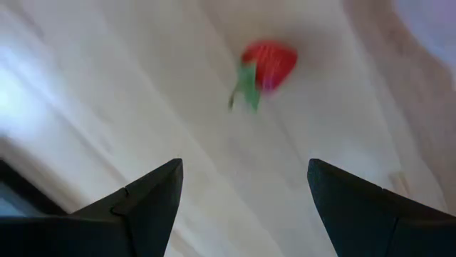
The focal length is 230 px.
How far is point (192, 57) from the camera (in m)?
0.16
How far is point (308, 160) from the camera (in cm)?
18.8
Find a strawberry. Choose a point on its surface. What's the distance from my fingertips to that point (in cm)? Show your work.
Where the fingertips would meet: at (251, 170), depth ≈ 11.0 cm
Strawberry: at (268, 57), depth ≈ 13.7 cm
Ahead = object depth − fingertip depth = 13.7 − 11.0 = 2.7 cm
Right of the fingertips ≈ 1.3 cm
Down from the fingertips ≈ -6.2 cm
Distance = √(ahead² + right² + down²) = √(2.7² + 1.3² + (-6.2)²) = 6.9 cm
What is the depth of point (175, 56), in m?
0.16
